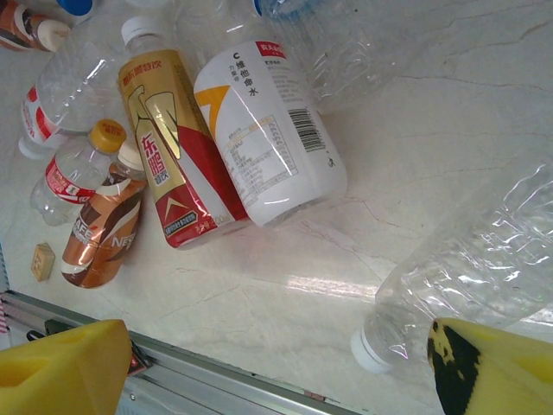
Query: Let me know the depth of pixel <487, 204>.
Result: The depth is 189 millimetres.
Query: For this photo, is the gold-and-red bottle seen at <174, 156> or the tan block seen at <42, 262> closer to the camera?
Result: The closer one is the gold-and-red bottle.
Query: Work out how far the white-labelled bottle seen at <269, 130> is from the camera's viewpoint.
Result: Somewhere near 187 millimetres.
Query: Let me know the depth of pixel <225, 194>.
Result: Estimated at 232 millimetres.
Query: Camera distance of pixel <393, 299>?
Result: Roughly 226 millimetres.
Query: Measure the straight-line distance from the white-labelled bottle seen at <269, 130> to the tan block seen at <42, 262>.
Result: My estimate is 483 millimetres.
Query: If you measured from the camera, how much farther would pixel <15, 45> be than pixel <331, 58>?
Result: Just about 167 millimetres.
